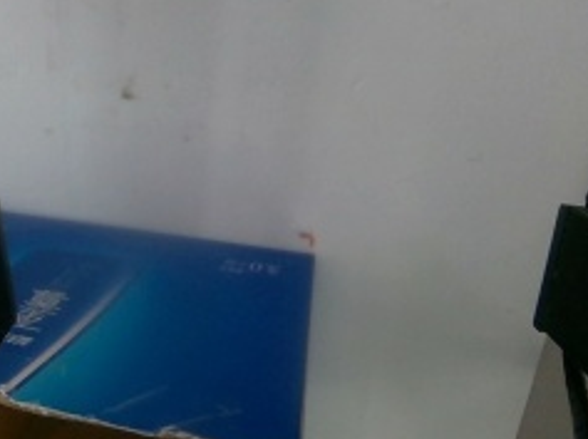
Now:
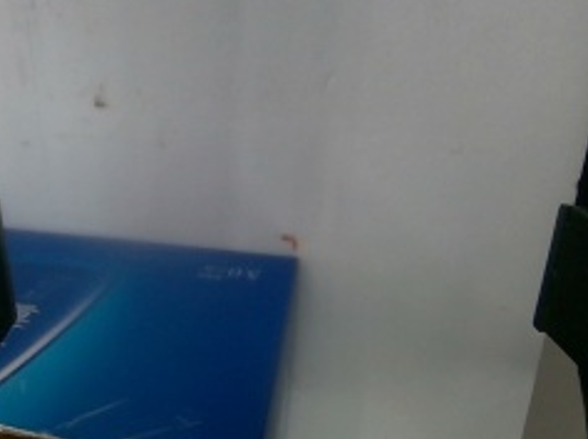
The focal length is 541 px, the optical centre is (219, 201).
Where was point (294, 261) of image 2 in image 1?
[311, 258]
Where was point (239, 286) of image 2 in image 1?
[261, 280]
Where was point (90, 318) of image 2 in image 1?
[120, 307]
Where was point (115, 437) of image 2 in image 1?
[160, 423]
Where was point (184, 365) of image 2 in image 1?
[218, 356]
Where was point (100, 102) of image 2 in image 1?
[127, 94]
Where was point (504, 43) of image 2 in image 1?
[528, 58]
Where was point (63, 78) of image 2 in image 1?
[91, 68]
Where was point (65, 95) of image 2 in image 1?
[93, 85]
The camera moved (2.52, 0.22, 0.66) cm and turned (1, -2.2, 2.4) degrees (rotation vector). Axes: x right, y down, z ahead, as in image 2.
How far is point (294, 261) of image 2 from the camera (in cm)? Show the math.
Same point in image 1: (311, 258)
Lens distortion: small
Without the rotation = (311, 258) rotated by (-1, 2.2, -2.4) degrees = (335, 264)
Disparity in x = 335 - 294 = 41 px
Pixels from centre = 335 - 219 = 116 px
Depth = (focal length * move right - pixels from centre * move ahead) / disparity = (541 * 2.52 - 116 * 0.66) / 41 = (1363.32 - 76.56) / 41 = 1286.76 / 41 = 31.4 cm
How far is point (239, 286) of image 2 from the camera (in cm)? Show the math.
Same point in image 1: (261, 280)
Lens distortion: small
Without the rotation = (261, 280) rotated by (-1, 2.2, -2.4) degrees = (286, 288)
Disparity in x = 286 - 239 = 47 px
Pixels from centre = 286 - 219 = 67 px
Depth = (focal length * move right - pixels from centre * move ahead) / disparity = (541 * 2.52 - 67 * 0.66) / 47 = (1363.32 - 44.22) / 47 = 1319.1 / 47 = 28.1 cm
